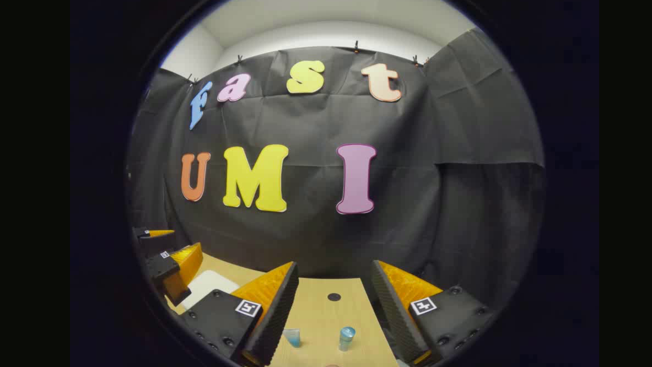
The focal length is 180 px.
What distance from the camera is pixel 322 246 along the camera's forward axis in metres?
0.797

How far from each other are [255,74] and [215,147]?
534mm

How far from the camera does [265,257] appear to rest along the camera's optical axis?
79.2 centimetres

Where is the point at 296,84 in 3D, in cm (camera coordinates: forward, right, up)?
(81.2, -15.5, 59.2)

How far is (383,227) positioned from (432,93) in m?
0.889

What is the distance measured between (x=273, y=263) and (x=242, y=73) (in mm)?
1245

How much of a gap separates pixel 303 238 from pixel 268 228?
0.172m

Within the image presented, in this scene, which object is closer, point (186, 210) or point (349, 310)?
point (349, 310)

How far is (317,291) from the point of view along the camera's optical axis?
26.35 inches

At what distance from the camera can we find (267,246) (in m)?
0.790

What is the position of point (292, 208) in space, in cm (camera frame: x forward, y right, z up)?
(79.4, -15.0, -12.1)

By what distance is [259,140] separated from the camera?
2.622ft

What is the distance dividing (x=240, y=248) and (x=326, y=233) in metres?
0.465

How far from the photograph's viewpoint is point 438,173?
828 millimetres

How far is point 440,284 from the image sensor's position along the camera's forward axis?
2.346 feet

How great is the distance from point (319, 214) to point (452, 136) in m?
0.781

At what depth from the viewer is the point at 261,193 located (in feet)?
2.597

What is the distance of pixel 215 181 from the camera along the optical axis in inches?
32.29

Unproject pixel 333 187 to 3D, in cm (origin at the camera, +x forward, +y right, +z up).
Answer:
(78.1, 3.4, -1.9)

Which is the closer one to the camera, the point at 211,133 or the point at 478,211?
the point at 478,211
